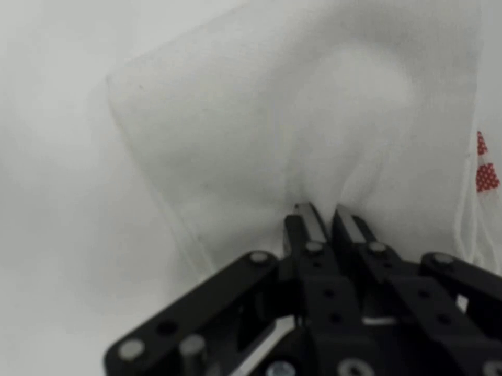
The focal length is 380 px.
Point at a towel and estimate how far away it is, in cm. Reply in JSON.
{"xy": [302, 103], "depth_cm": 16.1}
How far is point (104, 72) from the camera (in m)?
0.202
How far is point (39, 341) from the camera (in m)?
0.233
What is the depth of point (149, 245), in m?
0.210
